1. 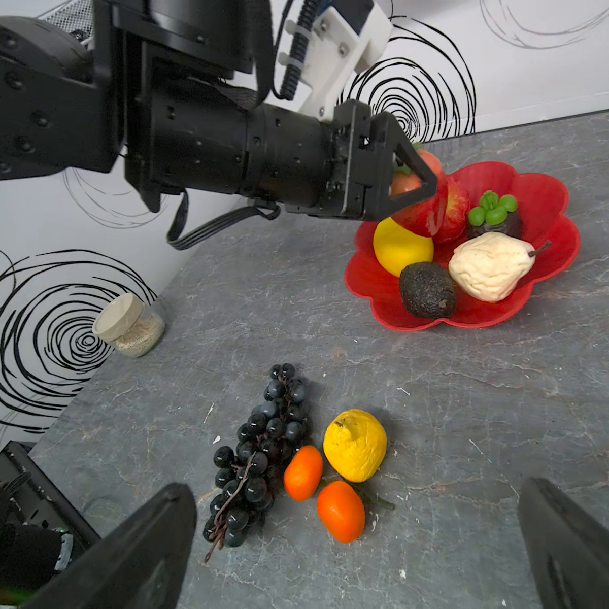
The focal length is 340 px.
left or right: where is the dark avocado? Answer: right
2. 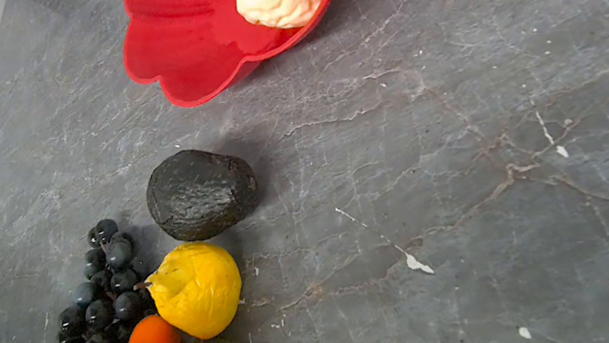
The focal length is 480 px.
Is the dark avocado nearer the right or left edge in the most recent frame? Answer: left
